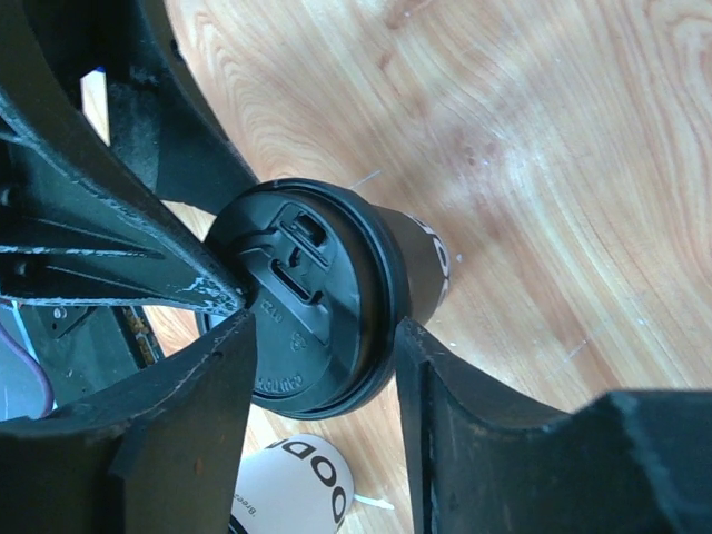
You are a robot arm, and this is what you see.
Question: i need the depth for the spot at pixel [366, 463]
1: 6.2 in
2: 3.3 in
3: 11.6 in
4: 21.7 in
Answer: 3

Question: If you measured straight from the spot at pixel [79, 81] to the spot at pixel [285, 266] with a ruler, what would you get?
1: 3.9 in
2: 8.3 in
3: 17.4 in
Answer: 1

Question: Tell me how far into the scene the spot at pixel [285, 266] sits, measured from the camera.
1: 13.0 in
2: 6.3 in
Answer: 2

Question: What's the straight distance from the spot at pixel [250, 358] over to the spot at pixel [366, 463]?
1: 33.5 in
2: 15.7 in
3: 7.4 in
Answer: 3

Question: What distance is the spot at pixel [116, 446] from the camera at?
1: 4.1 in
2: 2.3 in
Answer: 2

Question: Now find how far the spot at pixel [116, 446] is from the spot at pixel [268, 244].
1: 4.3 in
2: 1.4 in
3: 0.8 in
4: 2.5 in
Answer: 1

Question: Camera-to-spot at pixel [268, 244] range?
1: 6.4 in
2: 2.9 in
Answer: 1

